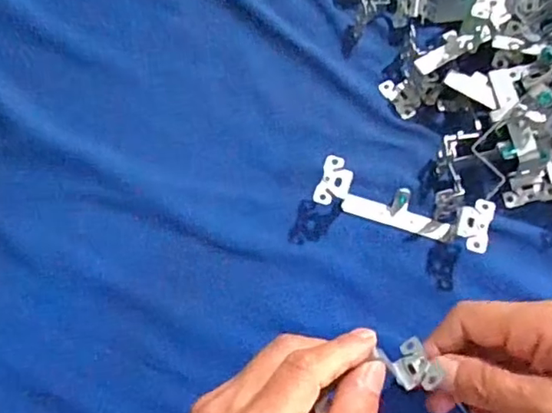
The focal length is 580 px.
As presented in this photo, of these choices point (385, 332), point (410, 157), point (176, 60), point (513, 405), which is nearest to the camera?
point (513, 405)

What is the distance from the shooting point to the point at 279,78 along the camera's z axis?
0.42 m

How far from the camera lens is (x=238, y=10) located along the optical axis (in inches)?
17.35

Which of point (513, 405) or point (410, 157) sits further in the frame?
point (410, 157)

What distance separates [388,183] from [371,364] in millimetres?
146

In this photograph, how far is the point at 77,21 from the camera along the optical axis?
44.8cm

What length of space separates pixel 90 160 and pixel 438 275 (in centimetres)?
24.7

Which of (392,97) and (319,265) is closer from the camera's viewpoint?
(319,265)

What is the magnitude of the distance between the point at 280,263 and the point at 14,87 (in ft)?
0.79

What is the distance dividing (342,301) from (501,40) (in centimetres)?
20.6

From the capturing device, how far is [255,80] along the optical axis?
421 mm

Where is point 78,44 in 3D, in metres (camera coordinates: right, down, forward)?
(-0.151, -0.125, 0.441)

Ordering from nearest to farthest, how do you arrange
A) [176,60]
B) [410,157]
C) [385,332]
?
[385,332], [410,157], [176,60]

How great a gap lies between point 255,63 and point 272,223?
4.97 inches

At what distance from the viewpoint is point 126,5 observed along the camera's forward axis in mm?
450

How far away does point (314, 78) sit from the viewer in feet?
1.36

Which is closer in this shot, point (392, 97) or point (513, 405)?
point (513, 405)

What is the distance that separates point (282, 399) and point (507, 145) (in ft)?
0.71

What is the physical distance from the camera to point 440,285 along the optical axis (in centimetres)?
35.8

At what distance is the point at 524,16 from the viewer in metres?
0.38

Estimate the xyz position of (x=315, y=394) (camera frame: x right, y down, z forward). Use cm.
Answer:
(1.7, 8.2, 25.5)

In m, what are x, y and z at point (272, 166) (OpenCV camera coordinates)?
(-0.002, -0.028, 0.396)

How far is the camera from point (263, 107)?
412mm
